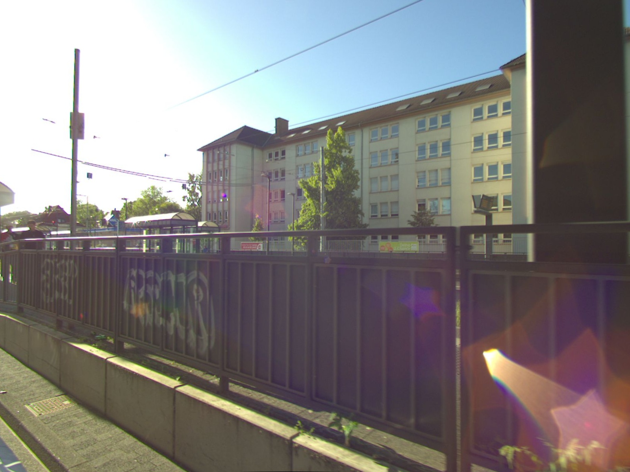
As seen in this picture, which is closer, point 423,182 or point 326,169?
point 326,169

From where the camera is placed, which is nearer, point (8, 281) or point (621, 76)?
point (621, 76)

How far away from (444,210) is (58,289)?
4226cm

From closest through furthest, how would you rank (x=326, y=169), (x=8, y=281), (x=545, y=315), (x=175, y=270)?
(x=8, y=281) < (x=545, y=315) < (x=175, y=270) < (x=326, y=169)

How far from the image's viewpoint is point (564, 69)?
1.53 metres

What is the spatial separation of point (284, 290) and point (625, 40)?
11.8 m

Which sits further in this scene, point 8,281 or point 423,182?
point 423,182

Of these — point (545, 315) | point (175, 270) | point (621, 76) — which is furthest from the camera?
point (175, 270)

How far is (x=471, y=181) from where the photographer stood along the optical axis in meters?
43.7

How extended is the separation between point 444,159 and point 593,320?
4011 centimetres

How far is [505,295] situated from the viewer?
9921 millimetres

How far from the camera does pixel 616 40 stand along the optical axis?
4.61 ft

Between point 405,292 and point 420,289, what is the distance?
462 millimetres

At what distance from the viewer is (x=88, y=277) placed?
1691 cm

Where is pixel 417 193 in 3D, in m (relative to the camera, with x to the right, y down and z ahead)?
(12.07, -4.95, 47.43)

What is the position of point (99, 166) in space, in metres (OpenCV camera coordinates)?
(-13.94, -4.35, 24.61)

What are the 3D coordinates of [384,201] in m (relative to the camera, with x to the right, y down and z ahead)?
(8.71, -4.22, 50.05)

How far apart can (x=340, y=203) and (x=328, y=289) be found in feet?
100

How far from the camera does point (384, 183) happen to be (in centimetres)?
5032

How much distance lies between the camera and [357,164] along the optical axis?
52.5 metres

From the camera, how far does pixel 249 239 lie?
61.5 metres

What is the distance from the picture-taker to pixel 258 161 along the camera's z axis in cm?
6342

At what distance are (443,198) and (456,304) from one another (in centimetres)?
3825
